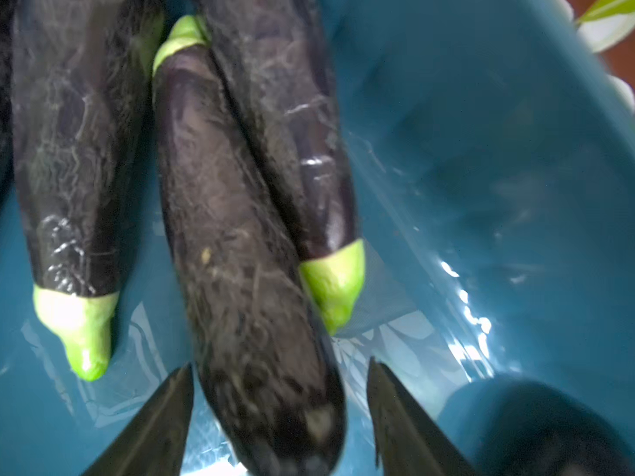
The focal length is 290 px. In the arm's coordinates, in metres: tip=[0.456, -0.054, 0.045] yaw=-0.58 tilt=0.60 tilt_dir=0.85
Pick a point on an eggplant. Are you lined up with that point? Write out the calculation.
Eggplant: pixel (267, 367)
Where the gripper would land if it went straight down: (280, 384)
Offset right in the image: about -0.005 m
Offset up in the image: about 0.012 m
Image right, in the arm's axes = (cos(yaw), sin(yaw)) = (cos(-0.58), sin(-0.58)) = (0.836, -0.548)
Image up, in the arm's axes = (-sin(yaw), cos(yaw)) = (0.548, 0.836)
Move = offset right * image right + offset up * image up = -0.005 * (0.836, -0.548) + 0.012 * (0.548, 0.836) = (0.002, 0.013) m
Target = tip + move = (0.456, -0.054) + (0.002, 0.013) = (0.458, -0.041) m
Distance to move = sqrt(0.002^2 + 0.013^2) = 0.013 m
Lined up (within 0.02 m)? 0.013 < 0.02, so yes
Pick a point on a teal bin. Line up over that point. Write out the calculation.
Teal bin: pixel (528, 311)
Where the gripper would land if it went straight down: (280, 384)
Offset right in the image: about 0.096 m
Offset up in the image: about 0.020 m
Image right, in the arm's axes = (cos(yaw), sin(yaw)) = (cos(-0.58), sin(-0.58)) = (0.836, -0.548)
Image up, in the arm's axes = (-sin(yaw), cos(yaw)) = (0.548, 0.836)
Move = offset right * image right + offset up * image up = 0.096 * (0.836, -0.548) + 0.020 * (0.548, 0.836) = (0.091, -0.036) m
Target = tip + move = (0.456, -0.054) + (0.091, -0.036) = (0.547, -0.090) m
Distance to move = sqrt(0.091^2 + (-0.036)^2) = 0.098 m
Already lined up (within 0.02 m)? 0.098 >= 0.02, so no
